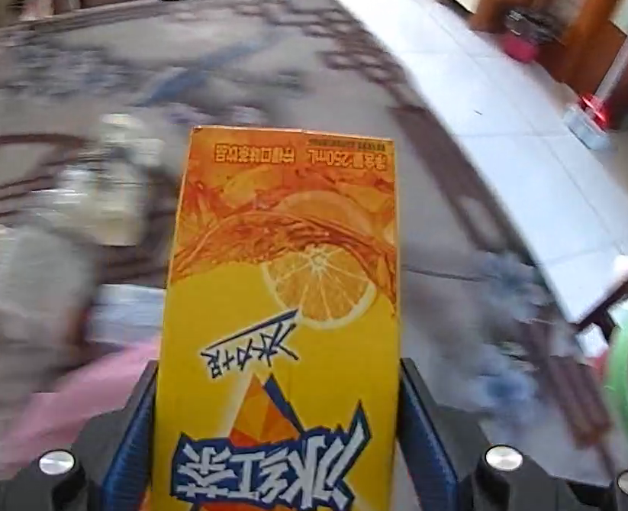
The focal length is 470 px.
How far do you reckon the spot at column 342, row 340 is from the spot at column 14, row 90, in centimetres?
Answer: 45.6 centimetres
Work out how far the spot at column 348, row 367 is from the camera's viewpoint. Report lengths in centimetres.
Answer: 10.0 centimetres
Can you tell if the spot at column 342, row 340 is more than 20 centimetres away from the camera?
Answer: no
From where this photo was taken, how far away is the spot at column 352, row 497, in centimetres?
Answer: 9.4 centimetres
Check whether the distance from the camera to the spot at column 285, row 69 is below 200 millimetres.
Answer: no
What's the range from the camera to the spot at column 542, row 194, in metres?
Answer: 1.581 metres
